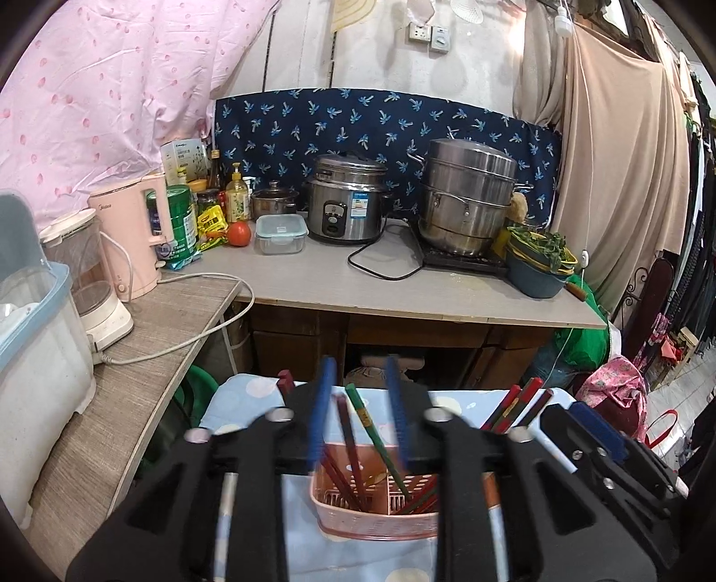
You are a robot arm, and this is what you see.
<question>A card covers exactly one half of the image, left or right. Which half must it be if the tomato at x=238, y=233 is showing?
1: left
2: right</question>
<answer>2</answer>
<question>For an observer opposite the camera and looking at it, does the rice cooker appear to the left of the pink kettle?
1: yes
2: no</question>
<answer>1</answer>
<question>Would the pink kettle get closer to the centre if the camera's view shifted left?
1: yes
2: no</question>
<answer>1</answer>
